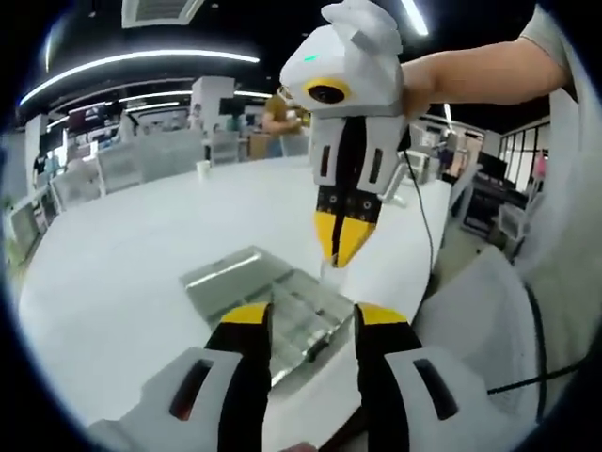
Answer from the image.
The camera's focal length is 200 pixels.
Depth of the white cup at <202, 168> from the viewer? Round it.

Roughly 33in.

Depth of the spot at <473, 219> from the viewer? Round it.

Roughly 80in.

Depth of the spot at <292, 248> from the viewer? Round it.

Roughly 17in.

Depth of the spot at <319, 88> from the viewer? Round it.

Roughly 4in.

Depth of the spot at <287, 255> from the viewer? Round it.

Roughly 16in.

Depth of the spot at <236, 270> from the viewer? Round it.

Roughly 12in.

